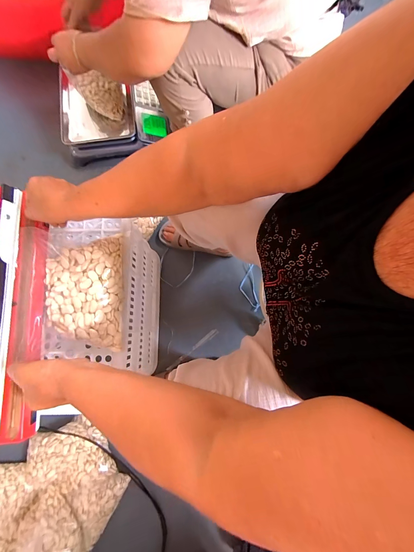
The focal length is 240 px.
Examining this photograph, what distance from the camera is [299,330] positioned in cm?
27.4

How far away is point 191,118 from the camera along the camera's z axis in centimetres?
61.4

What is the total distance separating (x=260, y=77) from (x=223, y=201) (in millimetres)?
429

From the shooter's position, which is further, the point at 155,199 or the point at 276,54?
the point at 276,54

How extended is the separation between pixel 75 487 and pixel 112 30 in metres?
1.020

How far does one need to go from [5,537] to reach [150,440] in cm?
77.8

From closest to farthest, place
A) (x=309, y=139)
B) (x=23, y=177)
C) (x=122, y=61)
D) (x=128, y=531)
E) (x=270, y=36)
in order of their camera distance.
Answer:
(x=309, y=139) < (x=122, y=61) < (x=270, y=36) < (x=128, y=531) < (x=23, y=177)

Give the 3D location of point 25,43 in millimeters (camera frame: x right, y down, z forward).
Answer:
(-656, -843, 876)

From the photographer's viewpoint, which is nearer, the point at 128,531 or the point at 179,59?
the point at 179,59

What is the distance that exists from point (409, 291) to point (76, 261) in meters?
0.473

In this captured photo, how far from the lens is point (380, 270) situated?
19.4 cm

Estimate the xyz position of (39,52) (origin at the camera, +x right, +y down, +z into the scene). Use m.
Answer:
(-0.633, -0.848, 0.916)

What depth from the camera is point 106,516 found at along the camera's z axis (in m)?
0.622

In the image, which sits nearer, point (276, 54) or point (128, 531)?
point (276, 54)

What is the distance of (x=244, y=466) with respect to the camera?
0.198 metres

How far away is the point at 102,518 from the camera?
2.031 feet

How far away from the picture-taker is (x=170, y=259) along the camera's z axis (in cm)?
85.0

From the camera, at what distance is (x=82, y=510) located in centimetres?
60.6

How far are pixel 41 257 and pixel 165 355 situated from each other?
1.455 ft

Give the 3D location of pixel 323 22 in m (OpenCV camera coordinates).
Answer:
(0.250, -0.547, 0.521)

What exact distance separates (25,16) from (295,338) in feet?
4.147

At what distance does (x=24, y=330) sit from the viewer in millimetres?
407

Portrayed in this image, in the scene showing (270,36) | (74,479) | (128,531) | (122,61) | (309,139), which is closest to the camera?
(309,139)
